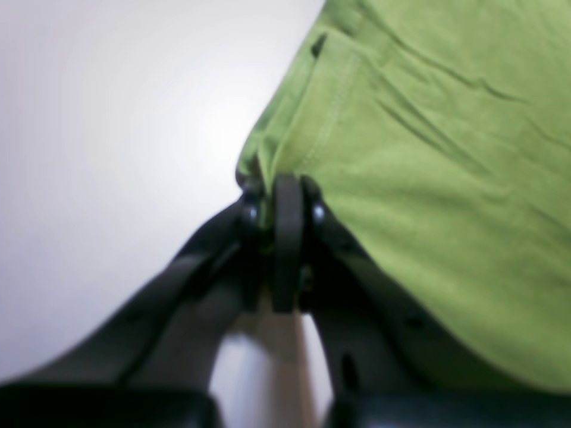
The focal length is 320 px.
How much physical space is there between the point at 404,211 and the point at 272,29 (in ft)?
0.337

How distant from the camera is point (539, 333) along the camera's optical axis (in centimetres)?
15.4

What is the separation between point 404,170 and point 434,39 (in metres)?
0.082

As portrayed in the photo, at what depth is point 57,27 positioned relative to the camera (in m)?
0.125

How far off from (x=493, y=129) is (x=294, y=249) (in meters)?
0.139

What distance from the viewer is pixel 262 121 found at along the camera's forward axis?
0.445 ft

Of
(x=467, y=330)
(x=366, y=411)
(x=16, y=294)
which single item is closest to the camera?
(x=366, y=411)

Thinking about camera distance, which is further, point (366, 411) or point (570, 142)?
point (570, 142)

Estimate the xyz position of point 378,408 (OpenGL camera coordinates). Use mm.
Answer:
(11, -24, -40)

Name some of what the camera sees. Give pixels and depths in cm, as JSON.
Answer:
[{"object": "T-shirt", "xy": [451, 148], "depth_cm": 15.4}]

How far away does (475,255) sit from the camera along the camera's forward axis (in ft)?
0.490

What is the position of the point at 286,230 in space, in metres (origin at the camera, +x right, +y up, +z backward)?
(0.000, -0.005, -0.097)

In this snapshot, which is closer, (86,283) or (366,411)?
(366,411)

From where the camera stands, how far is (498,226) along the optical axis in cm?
15.6

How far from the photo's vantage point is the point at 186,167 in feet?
0.414

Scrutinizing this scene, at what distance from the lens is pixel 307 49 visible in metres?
0.148

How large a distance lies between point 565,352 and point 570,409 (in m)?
0.153

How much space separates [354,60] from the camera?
149mm
